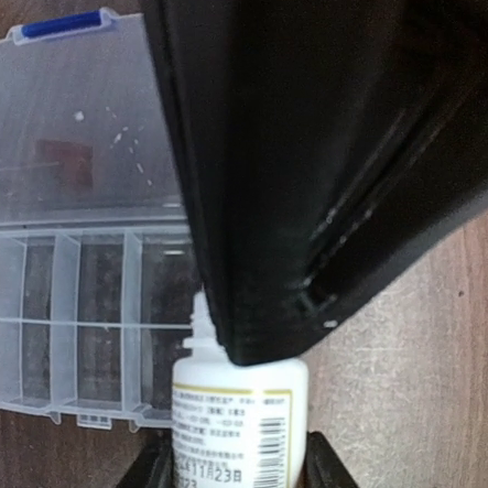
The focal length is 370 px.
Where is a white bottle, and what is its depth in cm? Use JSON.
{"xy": [239, 418], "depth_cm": 7.2}
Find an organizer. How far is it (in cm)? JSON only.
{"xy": [39, 123], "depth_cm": 10.1}
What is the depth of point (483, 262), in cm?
13.3
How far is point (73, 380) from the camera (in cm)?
12.4
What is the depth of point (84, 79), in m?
0.09
